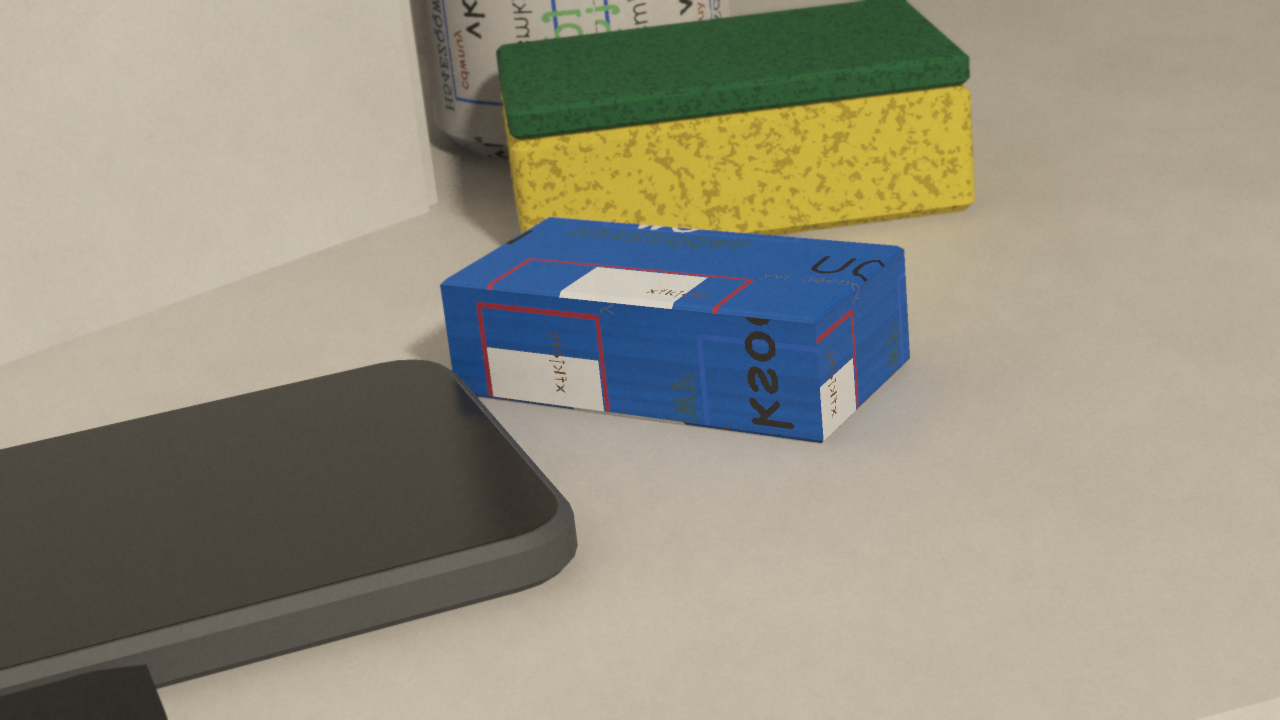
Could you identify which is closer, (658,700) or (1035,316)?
(658,700)

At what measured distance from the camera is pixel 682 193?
39.9 cm

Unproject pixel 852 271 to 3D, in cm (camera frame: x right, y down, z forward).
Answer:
(3.3, -1.4, 32.2)

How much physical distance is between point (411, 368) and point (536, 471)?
5.0 centimetres

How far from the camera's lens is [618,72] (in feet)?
1.343

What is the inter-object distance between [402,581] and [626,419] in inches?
2.70

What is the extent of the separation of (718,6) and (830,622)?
0.238m

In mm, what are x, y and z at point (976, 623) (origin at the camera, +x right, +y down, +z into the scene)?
(42, 33, 258)

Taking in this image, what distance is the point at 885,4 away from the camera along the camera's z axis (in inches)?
17.40

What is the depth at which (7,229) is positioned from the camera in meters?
0.377

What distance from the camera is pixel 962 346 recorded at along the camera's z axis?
0.343 m

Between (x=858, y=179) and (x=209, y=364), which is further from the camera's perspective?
(x=858, y=179)

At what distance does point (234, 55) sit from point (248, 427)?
0.360 feet

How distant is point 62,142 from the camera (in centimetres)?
38.1

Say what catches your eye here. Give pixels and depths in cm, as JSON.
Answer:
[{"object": "sponge", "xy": [743, 121], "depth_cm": 39.5}]

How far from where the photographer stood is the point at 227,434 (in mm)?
318

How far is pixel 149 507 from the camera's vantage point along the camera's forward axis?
0.970 ft

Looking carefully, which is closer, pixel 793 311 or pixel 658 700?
pixel 658 700
